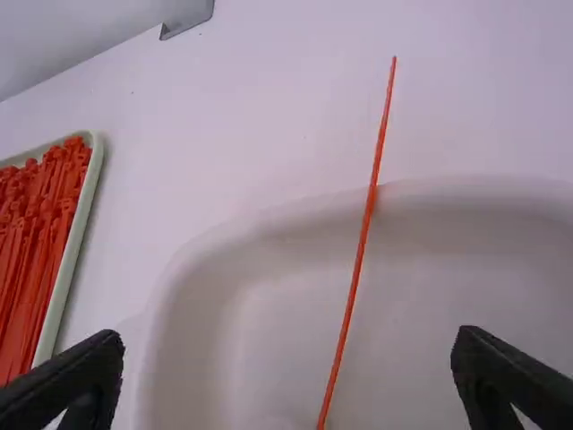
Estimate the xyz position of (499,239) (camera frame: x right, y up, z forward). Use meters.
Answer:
(0.083, -0.008, 0.137)

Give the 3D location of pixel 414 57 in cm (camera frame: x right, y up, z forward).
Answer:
(7.6, 9.6, 20.7)

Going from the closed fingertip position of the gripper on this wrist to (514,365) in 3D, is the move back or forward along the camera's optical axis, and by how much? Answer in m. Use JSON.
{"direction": "back", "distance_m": 0.025}

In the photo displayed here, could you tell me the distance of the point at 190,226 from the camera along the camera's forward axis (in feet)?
0.766

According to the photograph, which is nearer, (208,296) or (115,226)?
(208,296)

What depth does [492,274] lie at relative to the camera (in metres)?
0.142

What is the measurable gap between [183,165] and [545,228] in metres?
0.222

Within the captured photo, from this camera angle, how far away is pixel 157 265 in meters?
0.233

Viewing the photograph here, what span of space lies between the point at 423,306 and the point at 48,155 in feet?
1.137

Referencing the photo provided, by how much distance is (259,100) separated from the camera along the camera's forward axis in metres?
0.252

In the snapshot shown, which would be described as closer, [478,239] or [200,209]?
[478,239]

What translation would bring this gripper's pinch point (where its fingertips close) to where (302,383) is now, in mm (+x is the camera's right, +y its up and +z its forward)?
(6, -41, 66)

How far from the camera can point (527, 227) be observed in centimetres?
12.5

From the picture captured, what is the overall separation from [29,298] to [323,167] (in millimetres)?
238

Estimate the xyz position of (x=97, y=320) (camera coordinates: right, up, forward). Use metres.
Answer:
(-0.130, -0.069, 0.238)

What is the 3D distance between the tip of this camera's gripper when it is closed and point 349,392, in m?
0.074

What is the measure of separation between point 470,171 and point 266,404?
14.7 centimetres

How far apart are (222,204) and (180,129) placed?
9.0cm

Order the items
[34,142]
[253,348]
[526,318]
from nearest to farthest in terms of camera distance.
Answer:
[526,318], [253,348], [34,142]

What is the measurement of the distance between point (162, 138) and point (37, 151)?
6.55 inches

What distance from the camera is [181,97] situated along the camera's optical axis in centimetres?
29.6

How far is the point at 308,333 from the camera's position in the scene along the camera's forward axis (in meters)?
0.169

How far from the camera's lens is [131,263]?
244mm

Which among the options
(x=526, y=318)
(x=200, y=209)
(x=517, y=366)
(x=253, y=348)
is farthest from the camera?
(x=200, y=209)

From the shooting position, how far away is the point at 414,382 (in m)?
0.142

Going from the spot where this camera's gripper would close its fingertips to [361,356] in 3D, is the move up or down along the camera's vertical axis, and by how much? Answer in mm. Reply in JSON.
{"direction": "down", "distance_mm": 26}

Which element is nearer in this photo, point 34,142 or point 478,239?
point 478,239
